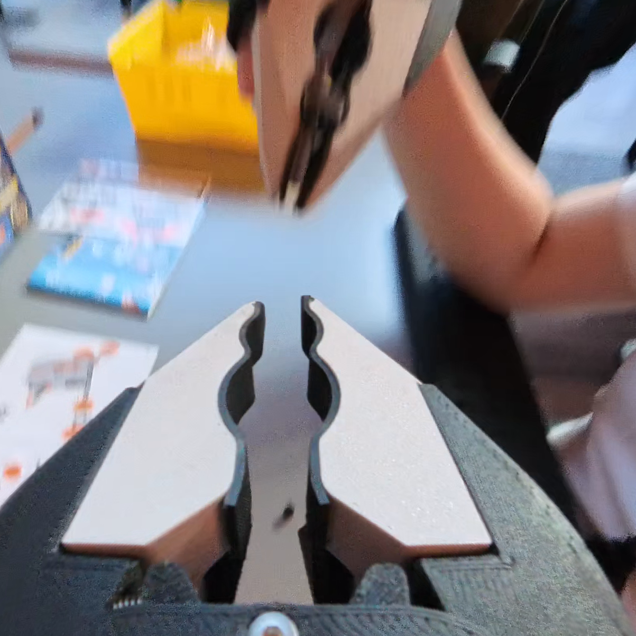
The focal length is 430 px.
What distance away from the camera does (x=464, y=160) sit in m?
0.33

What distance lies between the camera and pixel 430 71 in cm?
29.3

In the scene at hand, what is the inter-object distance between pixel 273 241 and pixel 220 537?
0.44 m

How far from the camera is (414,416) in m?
0.09

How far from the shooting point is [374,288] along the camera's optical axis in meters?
0.46

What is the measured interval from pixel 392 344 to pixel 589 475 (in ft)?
0.60

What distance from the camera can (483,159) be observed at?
32.9 cm

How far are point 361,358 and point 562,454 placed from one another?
1.172 feet

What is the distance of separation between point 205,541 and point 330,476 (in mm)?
23

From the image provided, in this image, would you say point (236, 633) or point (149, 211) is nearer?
point (236, 633)

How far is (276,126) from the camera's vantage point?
164 millimetres

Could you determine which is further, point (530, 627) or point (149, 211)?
point (149, 211)

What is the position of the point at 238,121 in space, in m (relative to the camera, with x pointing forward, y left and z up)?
(0.582, 0.111, 0.260)

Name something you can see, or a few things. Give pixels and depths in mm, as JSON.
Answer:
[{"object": "yellow bin", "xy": [179, 82], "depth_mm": 546}, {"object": "grey table", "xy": [273, 252], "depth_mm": 476}]

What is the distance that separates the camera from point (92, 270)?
16.35 inches

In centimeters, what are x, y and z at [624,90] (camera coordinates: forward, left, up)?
(303.7, -196.2, 145.7)

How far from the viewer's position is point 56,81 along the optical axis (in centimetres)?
68.4
